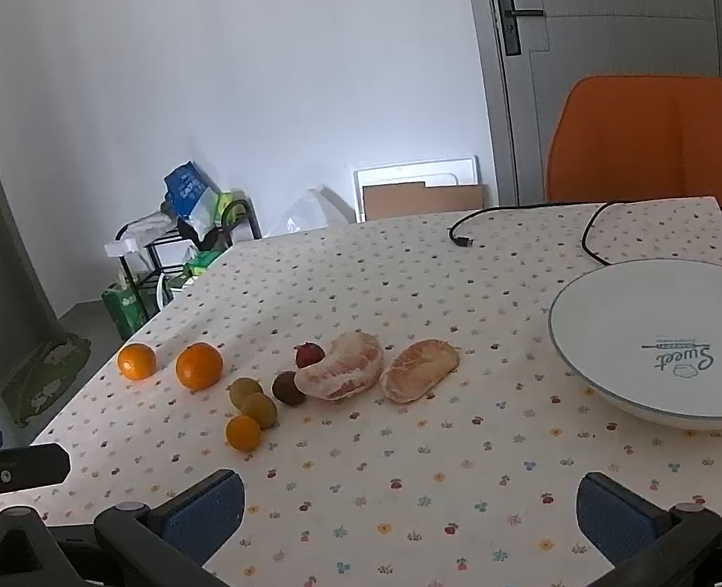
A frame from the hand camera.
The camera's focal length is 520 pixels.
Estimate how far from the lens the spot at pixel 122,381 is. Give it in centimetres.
The depth is 49.5 centimetres.
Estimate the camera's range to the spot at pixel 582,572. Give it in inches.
Roughly 8.4 inches.
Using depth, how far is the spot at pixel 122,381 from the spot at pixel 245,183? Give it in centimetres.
That's roughly 172.8 centimetres.
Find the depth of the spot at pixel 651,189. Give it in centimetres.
Approximately 74.7 centimetres.
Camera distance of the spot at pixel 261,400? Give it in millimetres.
About 377 millimetres from the camera.
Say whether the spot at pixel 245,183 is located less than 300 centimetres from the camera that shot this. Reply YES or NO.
YES.
